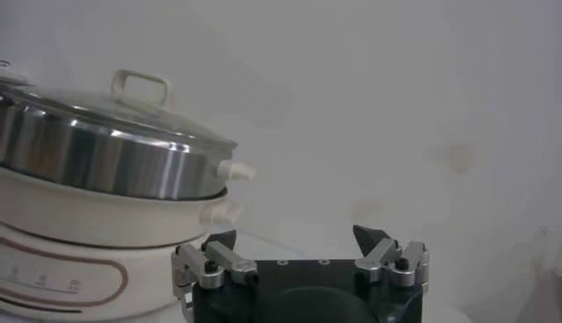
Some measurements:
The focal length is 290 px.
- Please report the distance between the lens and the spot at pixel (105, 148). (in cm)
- 27.6 centimeters.
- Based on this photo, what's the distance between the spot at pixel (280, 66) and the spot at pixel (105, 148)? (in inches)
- 19.2 inches.
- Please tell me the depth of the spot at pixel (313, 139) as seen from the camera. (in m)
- 0.677 meters.
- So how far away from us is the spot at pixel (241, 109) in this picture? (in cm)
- 70.9 centimeters.
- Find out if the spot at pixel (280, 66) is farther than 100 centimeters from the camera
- No.
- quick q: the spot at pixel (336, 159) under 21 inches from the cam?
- No.
